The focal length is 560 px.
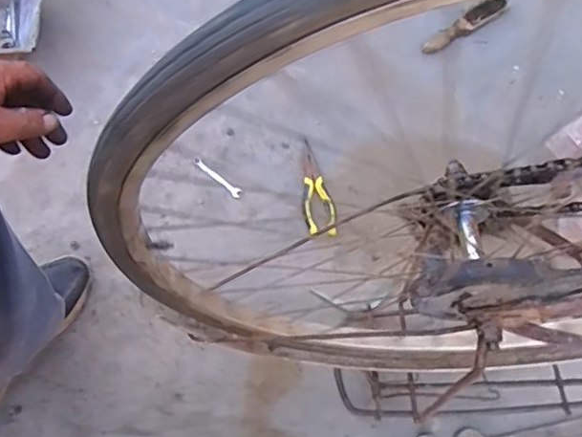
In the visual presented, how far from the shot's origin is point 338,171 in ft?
3.401

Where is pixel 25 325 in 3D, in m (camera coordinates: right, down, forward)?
(-0.321, 0.129, 0.661)

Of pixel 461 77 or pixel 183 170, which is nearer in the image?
pixel 183 170

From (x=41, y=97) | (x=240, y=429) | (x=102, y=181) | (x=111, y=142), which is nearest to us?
(x=111, y=142)

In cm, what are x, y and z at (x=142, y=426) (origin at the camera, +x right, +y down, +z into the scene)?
(-21.0, 28.9, 80.2)

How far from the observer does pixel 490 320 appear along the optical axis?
1.530ft

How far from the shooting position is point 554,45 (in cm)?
120.0

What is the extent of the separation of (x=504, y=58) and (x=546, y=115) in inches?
5.56

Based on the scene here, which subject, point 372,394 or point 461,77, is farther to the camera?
point 461,77

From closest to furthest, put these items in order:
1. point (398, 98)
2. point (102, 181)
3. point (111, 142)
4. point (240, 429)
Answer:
point (111, 142)
point (102, 181)
point (240, 429)
point (398, 98)

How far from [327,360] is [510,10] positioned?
870 mm

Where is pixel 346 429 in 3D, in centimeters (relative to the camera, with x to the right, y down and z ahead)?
(7.4, 29.3, 83.6)

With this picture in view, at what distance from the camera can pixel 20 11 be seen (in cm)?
101.8

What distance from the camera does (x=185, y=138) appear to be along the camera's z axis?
98.4 cm

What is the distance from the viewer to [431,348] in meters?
0.764

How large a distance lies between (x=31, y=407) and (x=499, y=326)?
0.641 meters

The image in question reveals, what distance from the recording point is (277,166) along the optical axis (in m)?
1.018

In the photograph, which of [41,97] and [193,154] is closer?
[41,97]

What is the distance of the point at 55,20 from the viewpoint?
1.059 m

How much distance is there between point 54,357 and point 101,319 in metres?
0.084

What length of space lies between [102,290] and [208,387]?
0.722 ft

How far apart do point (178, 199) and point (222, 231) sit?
10.4 cm

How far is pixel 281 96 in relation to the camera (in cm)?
105.6
